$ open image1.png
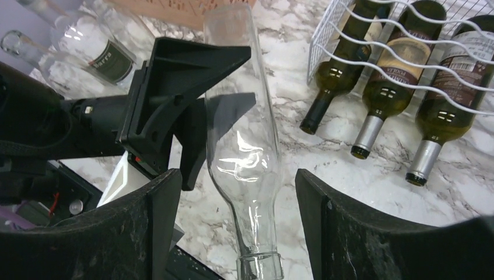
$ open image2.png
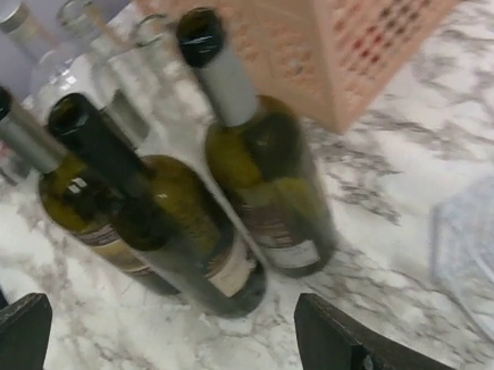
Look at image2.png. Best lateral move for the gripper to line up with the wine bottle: left.
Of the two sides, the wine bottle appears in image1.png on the right.
